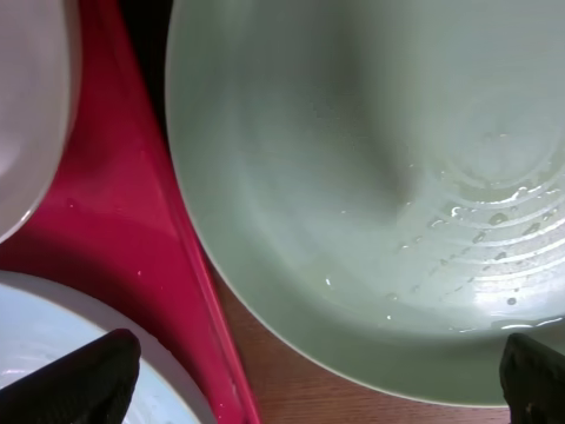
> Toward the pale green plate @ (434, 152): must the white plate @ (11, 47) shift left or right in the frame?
right
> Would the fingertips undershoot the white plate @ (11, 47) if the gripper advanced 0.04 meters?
yes
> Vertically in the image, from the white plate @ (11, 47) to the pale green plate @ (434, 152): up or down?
down
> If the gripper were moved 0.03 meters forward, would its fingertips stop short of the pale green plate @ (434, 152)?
yes
